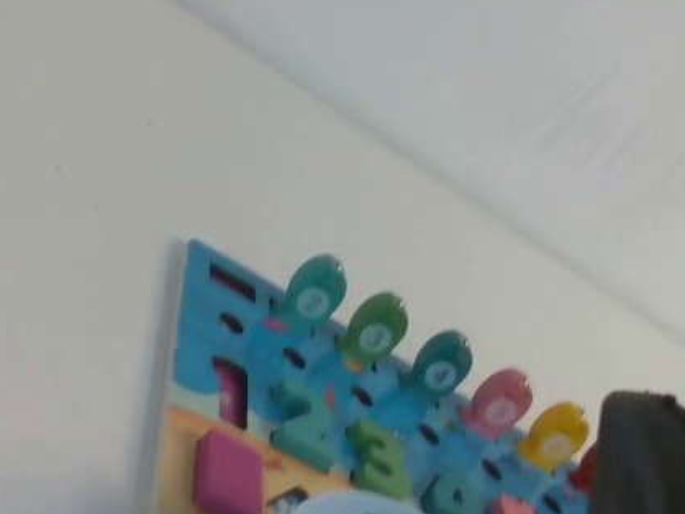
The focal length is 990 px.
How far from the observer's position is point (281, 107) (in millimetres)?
732

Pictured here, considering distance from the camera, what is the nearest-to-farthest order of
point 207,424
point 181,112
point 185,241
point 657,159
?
point 207,424
point 185,241
point 181,112
point 657,159

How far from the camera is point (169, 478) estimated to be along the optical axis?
1.115 ft

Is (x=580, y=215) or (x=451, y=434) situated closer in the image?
(x=451, y=434)

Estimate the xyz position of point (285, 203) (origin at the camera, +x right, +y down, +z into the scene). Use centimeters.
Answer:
(-3.4, -3.2, 60.2)

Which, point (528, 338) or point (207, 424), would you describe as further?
point (528, 338)

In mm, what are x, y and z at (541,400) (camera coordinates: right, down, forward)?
(123, 89, 625)

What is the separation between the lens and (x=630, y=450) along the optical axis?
107 mm

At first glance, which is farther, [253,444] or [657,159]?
[657,159]

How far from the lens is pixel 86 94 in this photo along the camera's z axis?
21.15 inches

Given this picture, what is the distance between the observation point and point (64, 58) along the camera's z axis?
555mm

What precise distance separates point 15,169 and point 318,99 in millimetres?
388

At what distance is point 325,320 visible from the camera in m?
0.477

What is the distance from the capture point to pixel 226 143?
613mm

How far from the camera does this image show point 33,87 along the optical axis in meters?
0.503

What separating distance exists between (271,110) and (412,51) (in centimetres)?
13.4

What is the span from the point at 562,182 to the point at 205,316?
49.1cm

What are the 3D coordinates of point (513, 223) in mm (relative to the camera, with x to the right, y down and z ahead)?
(147, -29, 859)

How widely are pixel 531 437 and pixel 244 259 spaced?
178 millimetres

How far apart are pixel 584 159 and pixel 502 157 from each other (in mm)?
69

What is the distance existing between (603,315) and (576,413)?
35.9 cm

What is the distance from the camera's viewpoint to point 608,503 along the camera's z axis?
11.6 centimetres

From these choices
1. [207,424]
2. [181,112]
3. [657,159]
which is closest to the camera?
[207,424]
